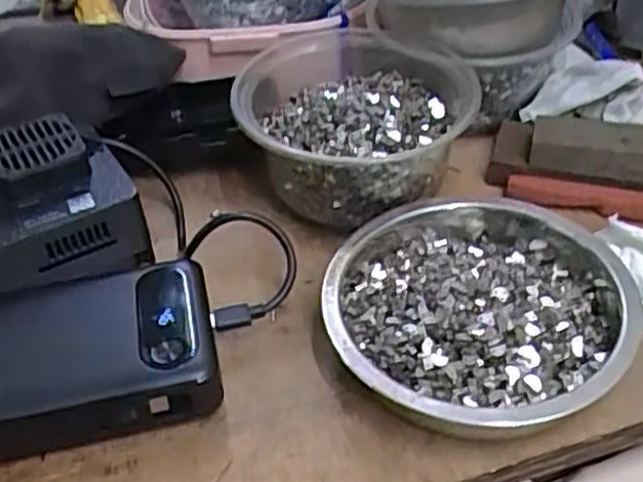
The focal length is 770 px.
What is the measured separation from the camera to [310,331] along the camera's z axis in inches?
13.21

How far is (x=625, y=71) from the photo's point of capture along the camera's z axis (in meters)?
0.382

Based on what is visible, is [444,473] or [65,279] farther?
[65,279]

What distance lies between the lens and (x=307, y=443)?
11.61 inches

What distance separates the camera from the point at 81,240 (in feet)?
1.132

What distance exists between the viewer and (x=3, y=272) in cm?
33.1

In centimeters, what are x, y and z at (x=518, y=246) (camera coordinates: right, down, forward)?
(9.1, 0.3, 35.5)

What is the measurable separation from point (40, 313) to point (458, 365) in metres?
0.170

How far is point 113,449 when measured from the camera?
299 mm

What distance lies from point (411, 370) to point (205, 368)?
0.079 meters

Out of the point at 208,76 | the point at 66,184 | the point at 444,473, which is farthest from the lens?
the point at 208,76

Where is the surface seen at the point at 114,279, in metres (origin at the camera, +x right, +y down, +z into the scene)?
(-0.090, 0.017, 0.338)

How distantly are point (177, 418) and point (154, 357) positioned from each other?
27mm

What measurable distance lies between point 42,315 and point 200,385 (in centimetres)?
7.7

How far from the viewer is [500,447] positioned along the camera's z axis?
11.30 inches

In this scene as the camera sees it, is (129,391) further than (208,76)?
No

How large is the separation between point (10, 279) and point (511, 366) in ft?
0.694

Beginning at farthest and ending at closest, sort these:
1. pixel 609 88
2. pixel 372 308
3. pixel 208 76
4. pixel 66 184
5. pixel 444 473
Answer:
pixel 208 76
pixel 609 88
pixel 66 184
pixel 372 308
pixel 444 473

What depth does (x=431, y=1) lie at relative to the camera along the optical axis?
1.191 ft

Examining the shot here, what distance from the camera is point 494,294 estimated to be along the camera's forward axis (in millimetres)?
301

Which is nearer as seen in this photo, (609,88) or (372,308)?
(372,308)

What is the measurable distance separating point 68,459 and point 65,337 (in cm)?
4.7

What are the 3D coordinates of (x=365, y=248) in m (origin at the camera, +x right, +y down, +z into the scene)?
(0.020, 0.003, 0.346)
